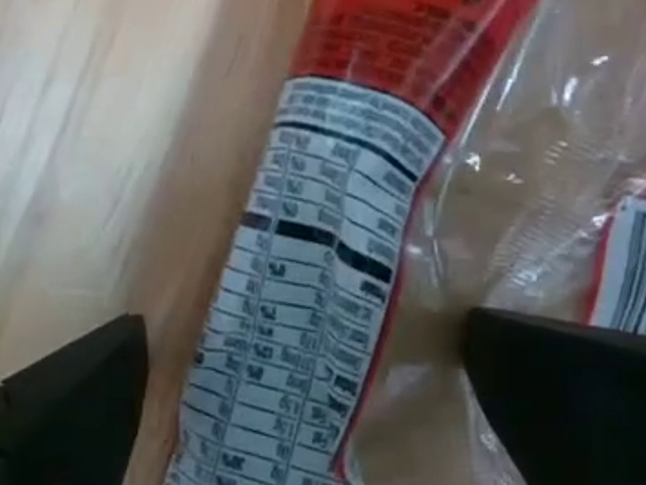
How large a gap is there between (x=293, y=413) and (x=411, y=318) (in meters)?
0.027

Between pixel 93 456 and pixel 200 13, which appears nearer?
pixel 93 456

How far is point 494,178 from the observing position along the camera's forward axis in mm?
109

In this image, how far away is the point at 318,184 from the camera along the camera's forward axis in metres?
0.095

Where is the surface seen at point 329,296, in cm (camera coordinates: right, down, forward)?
(0.1, 0.9, 9.5)

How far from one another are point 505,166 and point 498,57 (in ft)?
0.062

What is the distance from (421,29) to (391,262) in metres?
0.038

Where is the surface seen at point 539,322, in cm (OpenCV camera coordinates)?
(3.2, 1.2, 9.2)

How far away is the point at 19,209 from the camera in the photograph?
0.099 meters

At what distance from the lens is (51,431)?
68 millimetres

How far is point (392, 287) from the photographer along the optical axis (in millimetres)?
99

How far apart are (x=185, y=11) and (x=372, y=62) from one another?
0.034 metres

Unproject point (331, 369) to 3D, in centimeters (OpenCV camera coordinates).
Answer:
(0.1, 2.0, 9.6)

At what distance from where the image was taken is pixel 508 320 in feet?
0.305

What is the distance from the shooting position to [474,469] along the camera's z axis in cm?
11.2

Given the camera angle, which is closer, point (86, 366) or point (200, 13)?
point (86, 366)

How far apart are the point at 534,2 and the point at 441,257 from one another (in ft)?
0.154

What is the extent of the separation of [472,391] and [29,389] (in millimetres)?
77

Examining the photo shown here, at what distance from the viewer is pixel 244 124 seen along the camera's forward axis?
0.106 meters

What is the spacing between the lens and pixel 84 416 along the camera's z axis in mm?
77

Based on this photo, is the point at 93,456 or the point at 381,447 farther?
the point at 381,447
